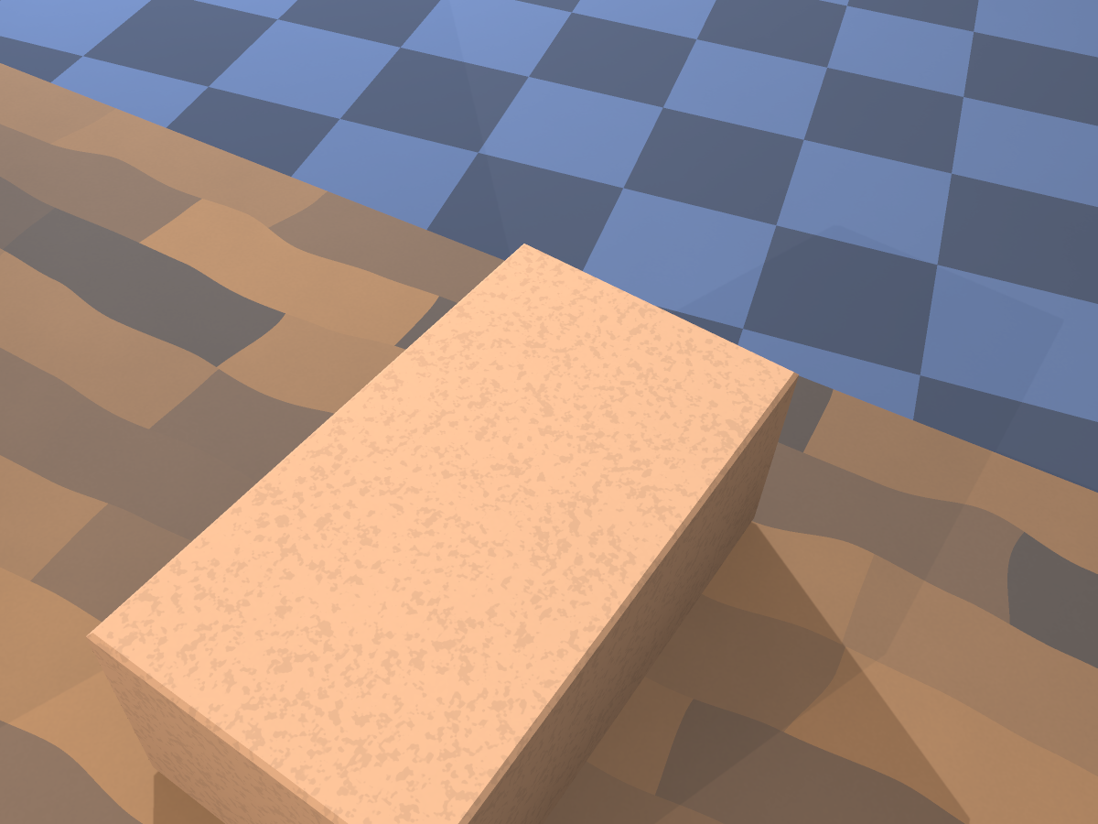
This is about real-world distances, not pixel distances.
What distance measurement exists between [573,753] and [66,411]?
13.5 cm

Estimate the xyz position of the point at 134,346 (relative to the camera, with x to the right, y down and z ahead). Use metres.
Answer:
(-0.094, -0.015, 0.250)

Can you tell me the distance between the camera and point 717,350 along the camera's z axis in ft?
0.640

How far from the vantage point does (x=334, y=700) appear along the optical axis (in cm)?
14.7

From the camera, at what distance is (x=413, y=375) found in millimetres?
188

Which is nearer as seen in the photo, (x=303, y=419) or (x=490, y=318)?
(x=490, y=318)

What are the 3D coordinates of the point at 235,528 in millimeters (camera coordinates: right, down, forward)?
(-47, 17, 165)

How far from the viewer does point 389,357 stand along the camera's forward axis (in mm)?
251

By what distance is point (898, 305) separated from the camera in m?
0.273

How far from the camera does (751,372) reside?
0.192 m

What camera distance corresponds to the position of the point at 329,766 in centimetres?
14.1

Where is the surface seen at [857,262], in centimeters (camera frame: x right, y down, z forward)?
(7.9, -3.8, 28.3)

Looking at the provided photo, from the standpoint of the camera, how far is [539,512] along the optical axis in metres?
0.170

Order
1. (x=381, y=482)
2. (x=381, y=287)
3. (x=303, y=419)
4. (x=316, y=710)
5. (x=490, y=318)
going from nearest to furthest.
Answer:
(x=316, y=710) → (x=381, y=482) → (x=490, y=318) → (x=303, y=419) → (x=381, y=287)

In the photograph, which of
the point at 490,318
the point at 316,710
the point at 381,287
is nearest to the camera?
the point at 316,710

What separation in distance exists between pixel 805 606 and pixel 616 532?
0.204 ft

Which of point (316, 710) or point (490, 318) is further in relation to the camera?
point (490, 318)

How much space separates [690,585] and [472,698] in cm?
6.1

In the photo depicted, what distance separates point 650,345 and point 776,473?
55 millimetres

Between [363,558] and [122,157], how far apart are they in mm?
184

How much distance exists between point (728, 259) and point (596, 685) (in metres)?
0.146

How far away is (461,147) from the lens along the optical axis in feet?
1.010
